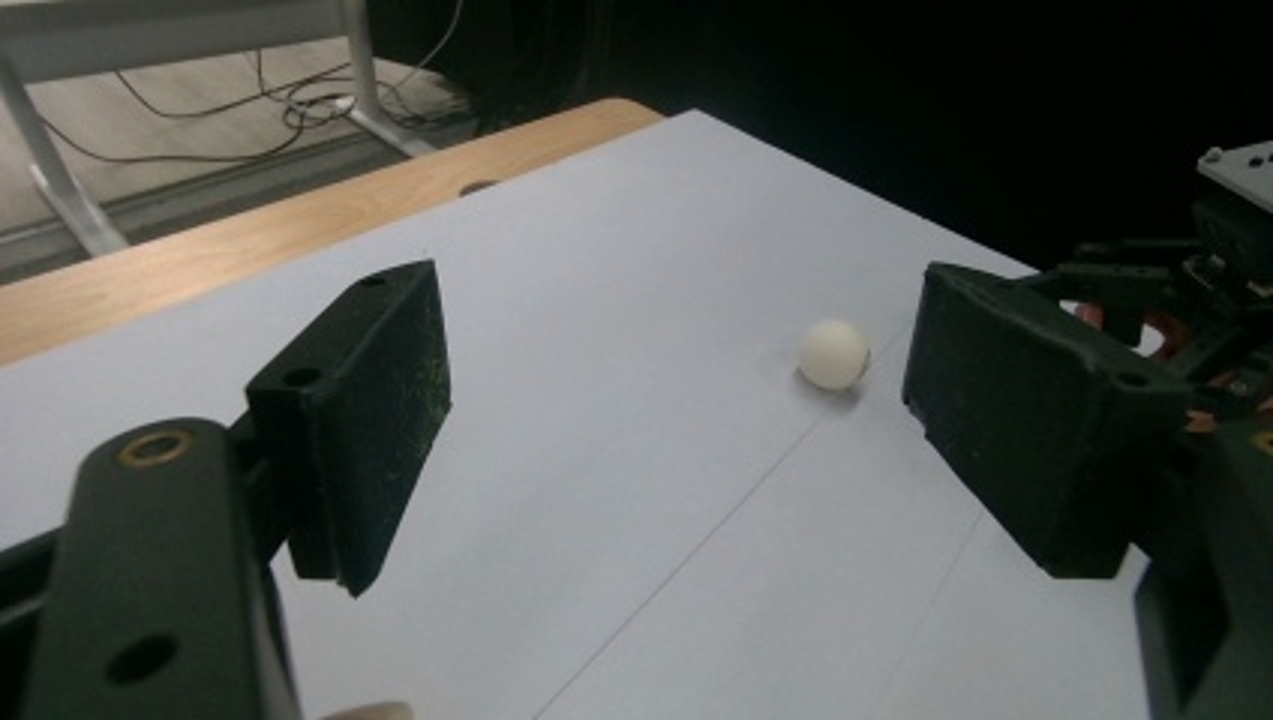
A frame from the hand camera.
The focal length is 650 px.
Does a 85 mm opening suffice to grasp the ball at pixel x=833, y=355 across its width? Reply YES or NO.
YES.

